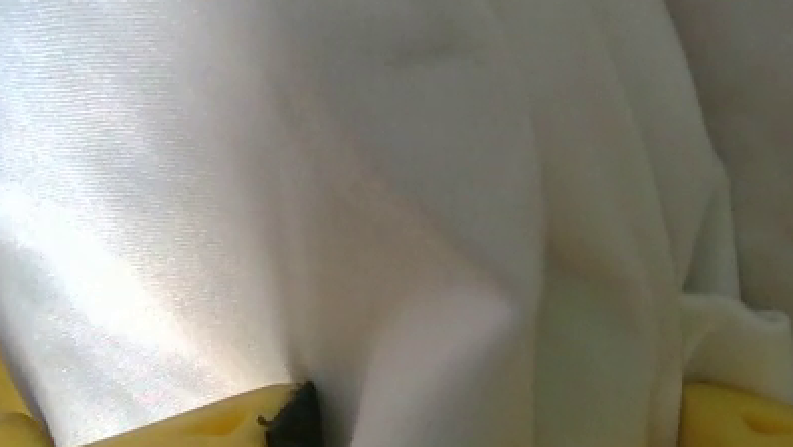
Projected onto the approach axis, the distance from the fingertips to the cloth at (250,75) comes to 0.018 m.
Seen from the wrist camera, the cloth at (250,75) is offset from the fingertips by 0.029 m to the left.
